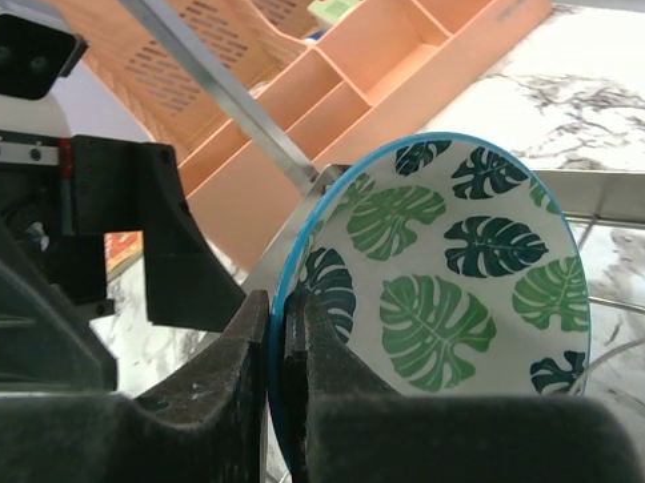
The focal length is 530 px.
The depth of the point at 219,81 is 0.27 metres.
The estimated depth of the point at 644,139 from the camera is 0.29 metres.
The distance of the point at 644,139 from the point at 395,201 is about 0.19 metres.
In camera coordinates, the point at 413,105 has a depth of 0.41 metres.
The depth of the point at 68,310 is 0.18 metres.
